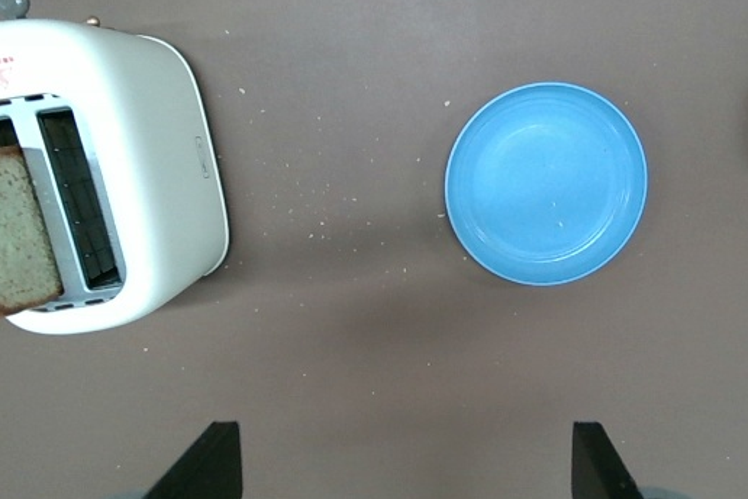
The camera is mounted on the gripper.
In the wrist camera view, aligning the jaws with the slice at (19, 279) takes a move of 26.9 cm to the left and 0.6 cm up.
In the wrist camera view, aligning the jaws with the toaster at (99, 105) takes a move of 22.4 cm to the left and 12.1 cm up.
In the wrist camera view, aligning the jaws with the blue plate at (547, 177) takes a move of 11.3 cm to the right and 7.0 cm up.
